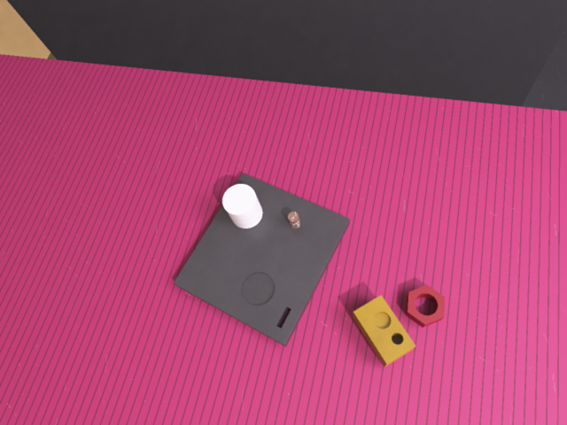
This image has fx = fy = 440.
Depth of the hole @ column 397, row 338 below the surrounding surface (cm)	2.0
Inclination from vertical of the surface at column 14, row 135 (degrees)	90
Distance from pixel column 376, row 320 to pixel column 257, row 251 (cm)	16.3
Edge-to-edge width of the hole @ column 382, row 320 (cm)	1.8
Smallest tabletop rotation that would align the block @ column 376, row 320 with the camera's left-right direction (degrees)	61
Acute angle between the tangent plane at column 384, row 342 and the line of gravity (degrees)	90
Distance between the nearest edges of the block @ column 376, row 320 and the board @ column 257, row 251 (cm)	5.3
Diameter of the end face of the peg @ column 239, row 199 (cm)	4.0
